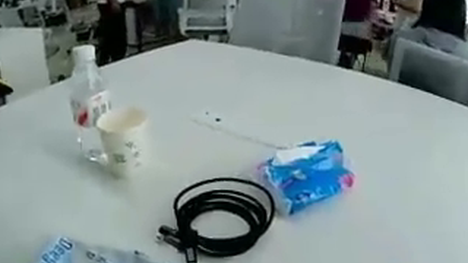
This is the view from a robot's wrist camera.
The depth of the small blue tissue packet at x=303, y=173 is 40.0 centimeters.
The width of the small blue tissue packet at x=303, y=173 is 8.1 centimeters.
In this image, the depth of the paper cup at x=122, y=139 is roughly 40.7 centimeters.
